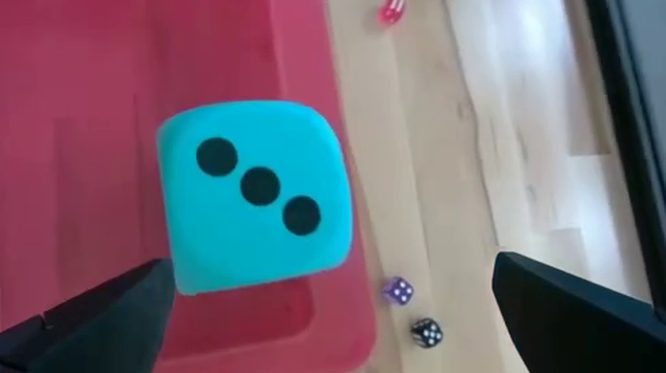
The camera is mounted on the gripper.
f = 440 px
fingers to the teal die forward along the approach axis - 0.077 m
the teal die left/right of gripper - left
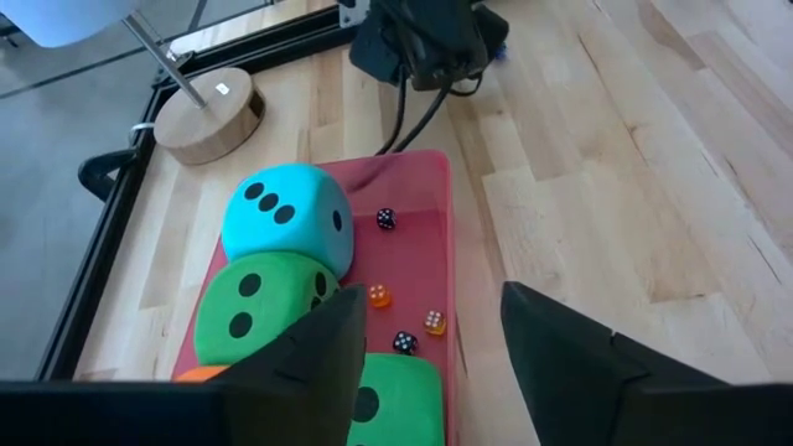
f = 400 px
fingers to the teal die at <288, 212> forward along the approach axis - 0.179 m
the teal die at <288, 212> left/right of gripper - left
